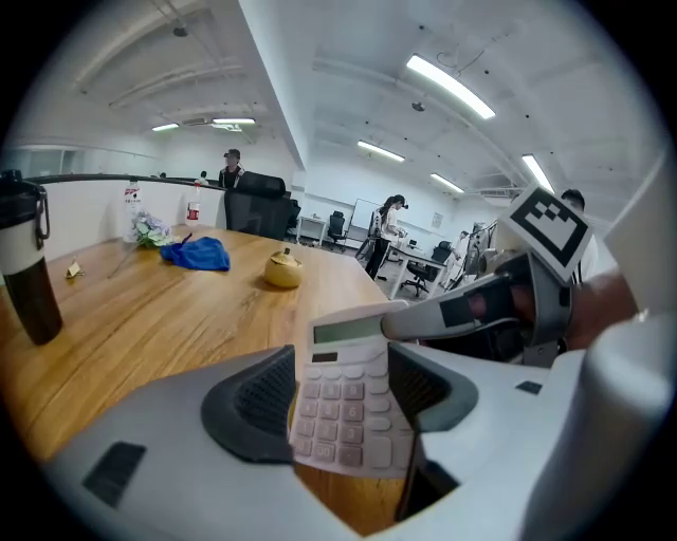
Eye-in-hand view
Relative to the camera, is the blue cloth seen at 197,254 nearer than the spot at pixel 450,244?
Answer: Yes
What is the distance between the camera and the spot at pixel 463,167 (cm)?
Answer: 324.7
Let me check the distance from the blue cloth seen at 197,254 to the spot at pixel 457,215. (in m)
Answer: 6.776
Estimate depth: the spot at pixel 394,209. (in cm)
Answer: 215.3
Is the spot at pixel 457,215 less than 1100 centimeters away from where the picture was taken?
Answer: Yes
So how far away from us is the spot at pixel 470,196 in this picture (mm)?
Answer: 4242
